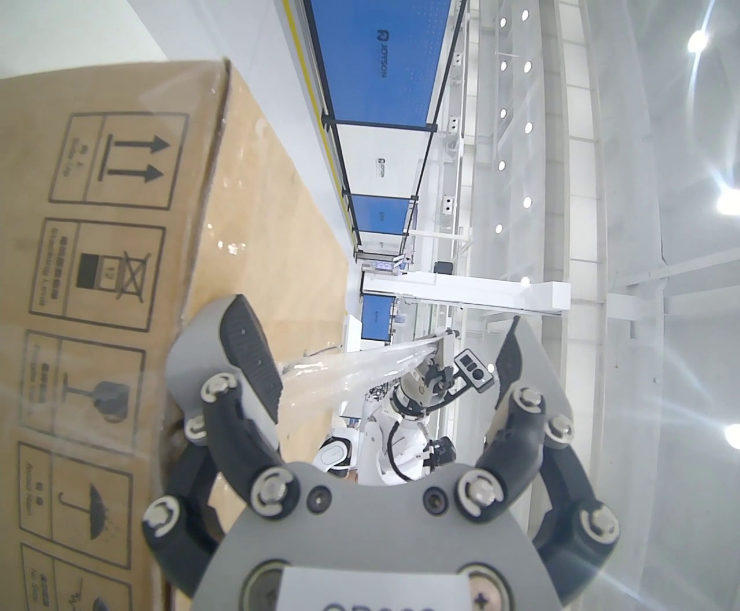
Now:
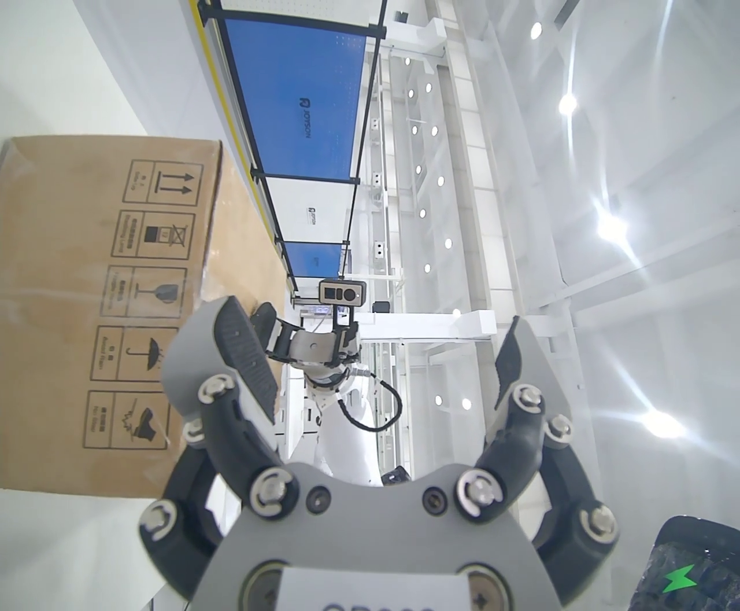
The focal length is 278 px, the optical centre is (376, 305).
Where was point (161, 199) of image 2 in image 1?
[108, 196]
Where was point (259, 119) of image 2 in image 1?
[329, 55]
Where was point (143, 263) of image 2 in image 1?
[74, 332]
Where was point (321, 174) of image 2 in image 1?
[393, 118]
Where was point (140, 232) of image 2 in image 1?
[70, 267]
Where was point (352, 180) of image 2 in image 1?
[428, 127]
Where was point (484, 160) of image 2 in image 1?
[586, 104]
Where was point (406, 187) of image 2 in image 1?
[486, 134]
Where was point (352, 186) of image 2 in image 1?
[428, 134]
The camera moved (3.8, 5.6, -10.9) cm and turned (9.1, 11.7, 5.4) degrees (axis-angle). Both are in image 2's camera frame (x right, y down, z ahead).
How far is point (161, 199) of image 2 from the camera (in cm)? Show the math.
Match in image 1: (108, 196)
Lens distortion: too large to triangulate
Estimated depth ≈ 17.8 cm
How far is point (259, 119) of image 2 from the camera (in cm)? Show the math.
Match in image 1: (329, 55)
Lens distortion: too large to triangulate
Estimated depth ≈ 244.3 cm
